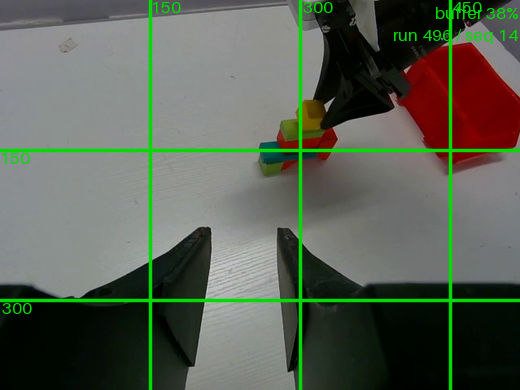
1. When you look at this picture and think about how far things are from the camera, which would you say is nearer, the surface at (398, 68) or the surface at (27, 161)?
The surface at (398, 68).
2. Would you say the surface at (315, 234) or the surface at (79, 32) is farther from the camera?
The surface at (79, 32).
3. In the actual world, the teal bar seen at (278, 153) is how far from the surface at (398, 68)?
17.6 centimeters.
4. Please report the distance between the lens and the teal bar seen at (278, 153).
41.6 centimeters.
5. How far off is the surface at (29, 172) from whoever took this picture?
39.4 centimeters.
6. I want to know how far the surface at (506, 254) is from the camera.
43.8 centimeters.
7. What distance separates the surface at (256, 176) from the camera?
43.8 centimeters.
